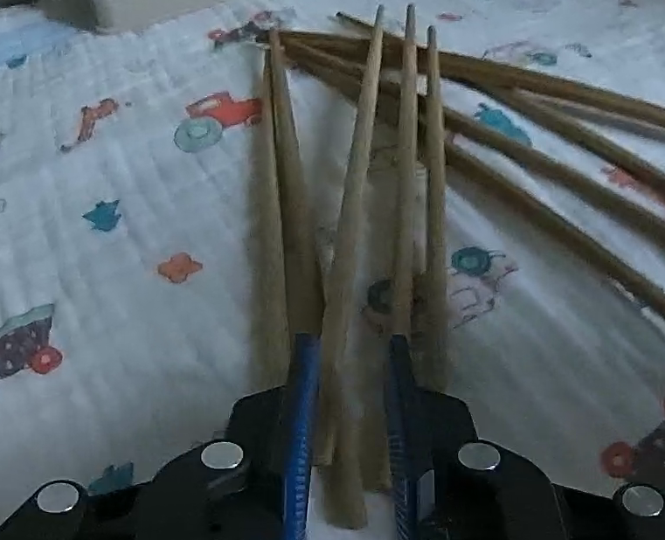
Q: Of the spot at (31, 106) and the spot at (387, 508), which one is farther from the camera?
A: the spot at (31, 106)
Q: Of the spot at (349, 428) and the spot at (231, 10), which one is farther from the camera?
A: the spot at (231, 10)
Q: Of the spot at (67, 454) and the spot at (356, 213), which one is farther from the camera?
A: the spot at (356, 213)
